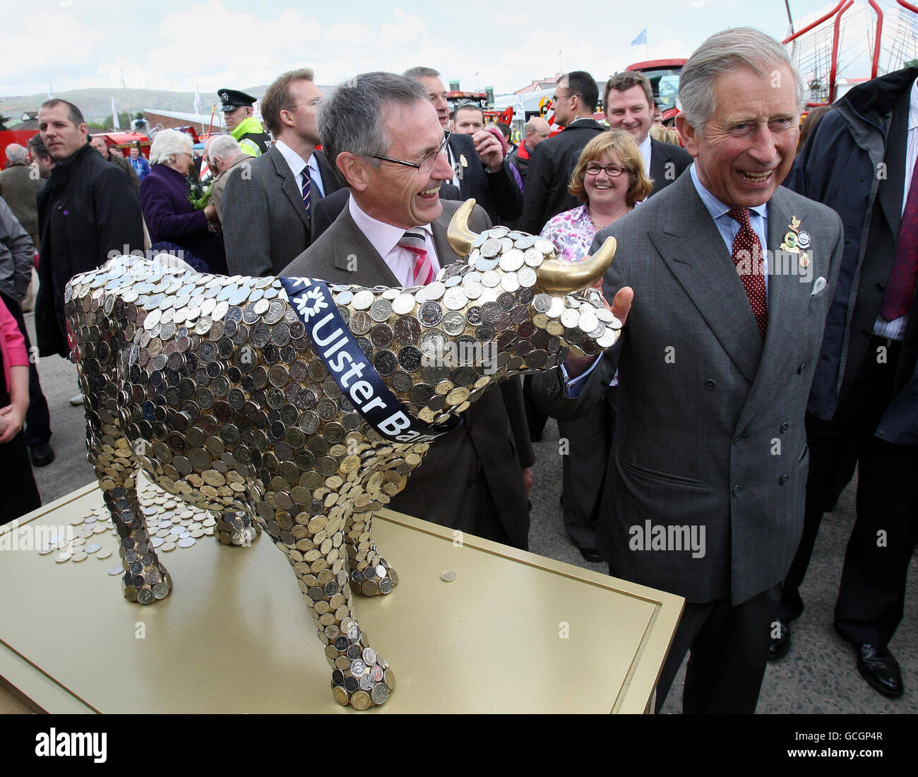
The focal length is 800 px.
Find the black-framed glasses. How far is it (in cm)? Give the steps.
Location: (423, 162)
Edges: (366, 155), (445, 150)
Size in the image = sqrt((445 - 366)^2 + (155 - 150)^2) = 79 px
True size: about 12.3 cm
Depth = focal length * true size / size in the image = 800 * 12.3 / 79 = 124.6 cm
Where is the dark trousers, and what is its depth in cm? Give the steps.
Location: (586, 467)
Edges: (577, 544), (608, 388)
Size in the image = sqrt((608 - 577)^2 + (544 - 388)^2) = 159 px
True size: about 47.4 cm
Depth = focal length * true size / size in the image = 800 * 47.4 / 159 = 238.5 cm
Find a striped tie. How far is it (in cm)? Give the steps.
Location: (419, 256)
Edges: (410, 229), (426, 285)
Size in the image = sqrt((426 - 410)^2 + (285 - 229)^2) = 58 px
True size: about 9.6 cm
Depth = focal length * true size / size in the image = 800 * 9.6 / 58 = 132.4 cm
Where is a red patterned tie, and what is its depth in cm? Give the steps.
Location: (750, 265)
Edges: (738, 208), (764, 338)
Size in the image = sqrt((764 - 738)^2 + (338 - 208)^2) = 133 px
True size: about 21.1 cm
Depth = focal length * true size / size in the image = 800 * 21.1 / 133 = 126.9 cm
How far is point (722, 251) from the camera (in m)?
1.235
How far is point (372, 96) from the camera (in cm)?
122.8
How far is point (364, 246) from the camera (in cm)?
128.2
